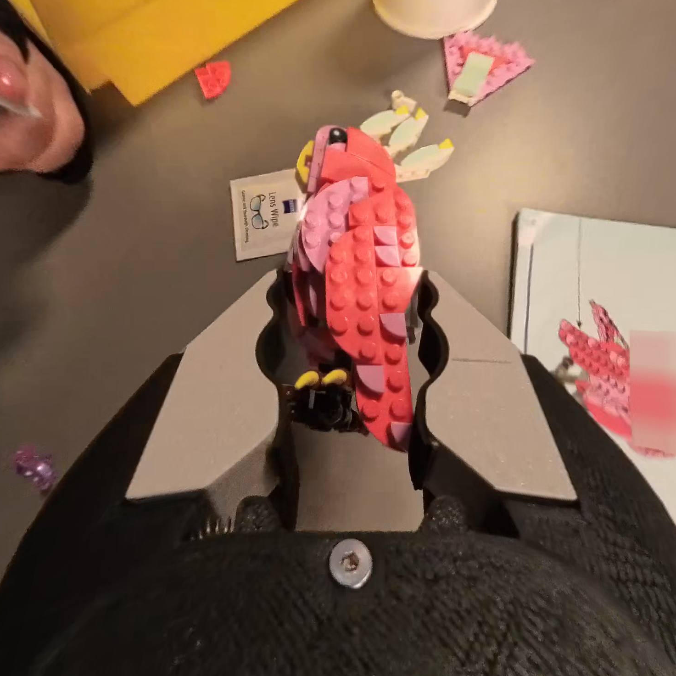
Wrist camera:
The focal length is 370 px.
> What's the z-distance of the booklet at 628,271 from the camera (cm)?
The booklet at 628,271 sits about 18.7 centimeters away.
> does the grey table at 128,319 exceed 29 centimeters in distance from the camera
No.
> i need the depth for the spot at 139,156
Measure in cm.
24.1 centimeters or so.
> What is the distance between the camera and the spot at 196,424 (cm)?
The camera is 7.8 centimeters from the spot at 196,424.
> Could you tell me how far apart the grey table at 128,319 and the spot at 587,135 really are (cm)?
They're about 29.3 centimeters apart.
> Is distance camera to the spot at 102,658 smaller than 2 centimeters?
No.
